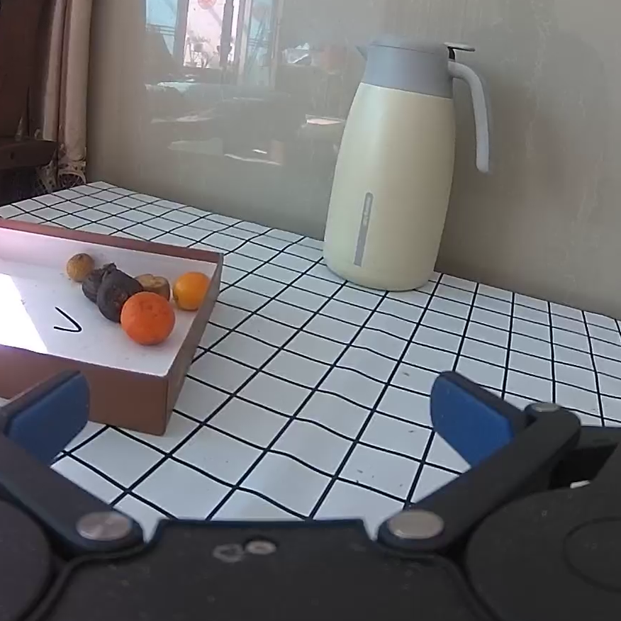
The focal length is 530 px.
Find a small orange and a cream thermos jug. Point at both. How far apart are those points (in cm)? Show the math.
Small orange: pixel (147, 313), depth ≈ 41.0 cm
Cream thermos jug: pixel (390, 188), depth ≈ 53.7 cm
Offset across the image ≈ 25.1 cm
Depth offset = 53.7 - 41.0 = 12.7 cm
Distance = sqrt(offset across the image^2 + depth offset^2) = sqrt(25.1^2 + 12.7^2) = 28.1 cm
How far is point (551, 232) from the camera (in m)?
0.594
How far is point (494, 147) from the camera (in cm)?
60.3
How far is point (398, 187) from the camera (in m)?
0.535
